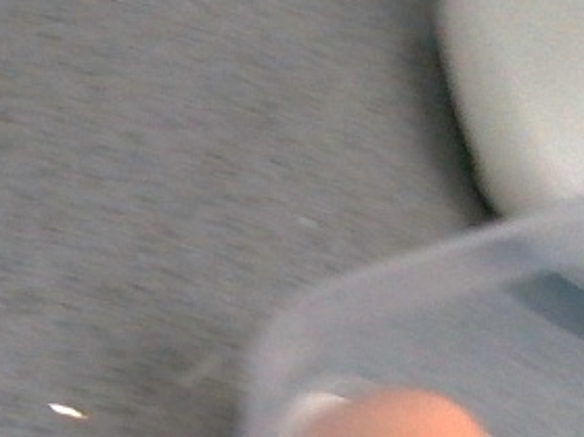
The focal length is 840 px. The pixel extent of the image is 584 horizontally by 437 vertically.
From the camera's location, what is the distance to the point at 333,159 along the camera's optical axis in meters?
0.328

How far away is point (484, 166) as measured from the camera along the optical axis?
36.4cm

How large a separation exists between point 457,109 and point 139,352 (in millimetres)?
220

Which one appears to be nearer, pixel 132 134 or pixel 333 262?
pixel 132 134

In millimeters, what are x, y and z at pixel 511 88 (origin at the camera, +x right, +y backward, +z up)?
(82, -349, 48)

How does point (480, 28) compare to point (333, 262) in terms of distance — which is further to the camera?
point (480, 28)

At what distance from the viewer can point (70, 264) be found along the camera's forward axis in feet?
0.713

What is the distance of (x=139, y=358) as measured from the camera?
21.3cm

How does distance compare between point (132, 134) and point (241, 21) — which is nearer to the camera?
point (132, 134)

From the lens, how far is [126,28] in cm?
29.5

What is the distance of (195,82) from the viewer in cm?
30.2

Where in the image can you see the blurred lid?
(478, 258)

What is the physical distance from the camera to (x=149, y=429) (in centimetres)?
20.2

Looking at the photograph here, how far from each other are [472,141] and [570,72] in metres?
0.052

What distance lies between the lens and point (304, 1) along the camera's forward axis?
0.387 meters

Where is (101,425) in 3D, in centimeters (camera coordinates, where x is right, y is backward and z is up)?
(-4.6, -19.4, -5.0)

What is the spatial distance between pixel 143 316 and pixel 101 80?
8.8cm

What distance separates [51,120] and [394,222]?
141mm
